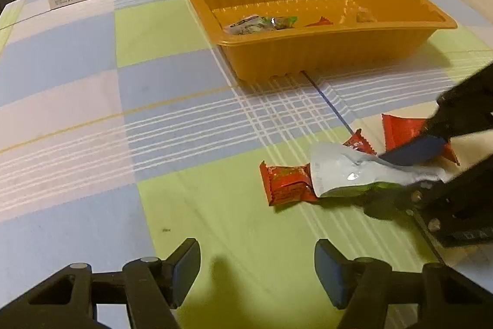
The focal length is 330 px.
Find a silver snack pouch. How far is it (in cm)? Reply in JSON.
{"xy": [349, 174], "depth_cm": 21.1}
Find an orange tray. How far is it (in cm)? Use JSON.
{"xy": [310, 48], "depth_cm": 26.9}
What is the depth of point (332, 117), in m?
0.28
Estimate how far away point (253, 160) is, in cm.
24.2
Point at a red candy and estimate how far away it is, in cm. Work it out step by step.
Location: (289, 183)
Edge pixels: (263, 186), (310, 178)
Size in the image = sqrt((310 - 263)**2 + (186 - 178)**2) = 48 px
Real size ~ 3.2 cm
Depth = focal length * real size / size in the image = 330 * 3.2 / 48 = 22.0 cm
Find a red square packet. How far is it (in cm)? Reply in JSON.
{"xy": [402, 128], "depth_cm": 25.1}
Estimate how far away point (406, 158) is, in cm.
21.3
